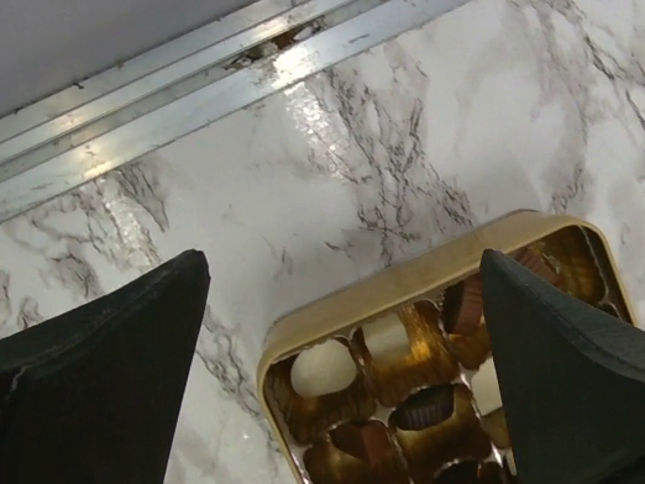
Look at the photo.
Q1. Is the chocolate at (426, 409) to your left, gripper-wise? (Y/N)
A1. N

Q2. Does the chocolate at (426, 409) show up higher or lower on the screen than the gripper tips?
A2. lower

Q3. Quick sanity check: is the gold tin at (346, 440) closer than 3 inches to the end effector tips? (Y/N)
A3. N

